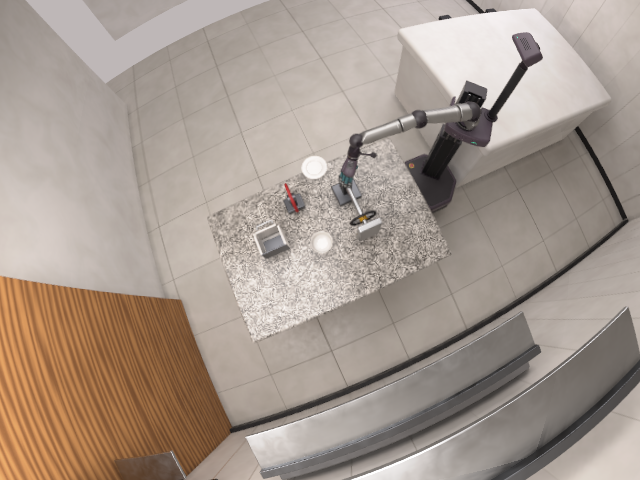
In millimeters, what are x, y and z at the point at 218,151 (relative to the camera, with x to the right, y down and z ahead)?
(-1089, -950, 3208)

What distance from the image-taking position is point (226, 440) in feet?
7.524

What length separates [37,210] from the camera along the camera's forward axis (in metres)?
1.534

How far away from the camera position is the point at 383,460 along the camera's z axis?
113.3 cm

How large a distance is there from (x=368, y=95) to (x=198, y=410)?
3488mm

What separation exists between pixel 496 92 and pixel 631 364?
2235 mm

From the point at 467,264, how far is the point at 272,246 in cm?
184.1

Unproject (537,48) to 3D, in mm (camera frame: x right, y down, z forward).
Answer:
(965, -850, 999)

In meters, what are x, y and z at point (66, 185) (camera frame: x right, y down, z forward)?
(-2.001, -0.430, 1.929)

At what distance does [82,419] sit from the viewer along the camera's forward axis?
43.74 inches

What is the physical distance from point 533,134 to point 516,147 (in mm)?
376

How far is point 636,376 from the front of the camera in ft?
1.508

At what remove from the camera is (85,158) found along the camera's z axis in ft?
7.524

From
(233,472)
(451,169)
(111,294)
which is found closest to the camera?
(233,472)

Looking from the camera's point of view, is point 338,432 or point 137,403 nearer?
point 338,432

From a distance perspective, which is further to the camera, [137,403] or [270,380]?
[270,380]

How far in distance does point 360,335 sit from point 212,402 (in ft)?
4.856

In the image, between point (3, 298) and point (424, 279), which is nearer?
point (3, 298)

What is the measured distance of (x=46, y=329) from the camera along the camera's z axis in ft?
3.807

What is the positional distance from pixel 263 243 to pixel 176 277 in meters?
1.465

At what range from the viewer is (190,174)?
3181 mm

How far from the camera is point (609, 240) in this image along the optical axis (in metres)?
2.467

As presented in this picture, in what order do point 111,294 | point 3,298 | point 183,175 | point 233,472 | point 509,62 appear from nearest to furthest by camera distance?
point 3,298 → point 233,472 → point 111,294 → point 509,62 → point 183,175
